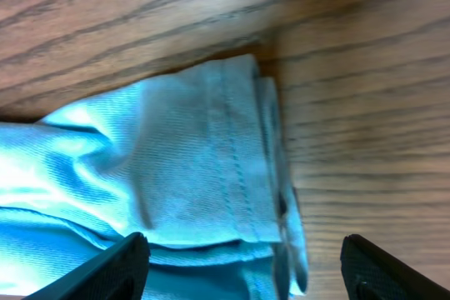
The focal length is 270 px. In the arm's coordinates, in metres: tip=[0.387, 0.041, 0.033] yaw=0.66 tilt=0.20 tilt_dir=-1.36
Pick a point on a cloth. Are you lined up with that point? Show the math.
Cloth: at (152, 159)
Where the gripper would land: (247, 218)
Gap right in the picture ≈ -0.036 m
Gap up in the picture ≈ 0.020 m
Picture right, in the arm's axes = (cos(yaw), sin(yaw)) = (cos(0.66), sin(0.66)) = (0.790, 0.613)
Picture up, in the arm's axes = (-sin(yaw), cos(yaw)) = (-0.613, 0.790)
Move = gap right · picture right + gap up · picture up = -0.036 · (0.790, 0.613) + 0.020 · (-0.613, 0.790) = (-0.041, -0.006) m
Goal = tip + move = (0.387, 0.041) + (-0.041, -0.006) = (0.346, 0.035) m
Length of the move = √((-0.041)² + (-0.006)²) = 0.041 m
Lined up (within 0.02 m)? 0.041 ≥ 0.02, so no
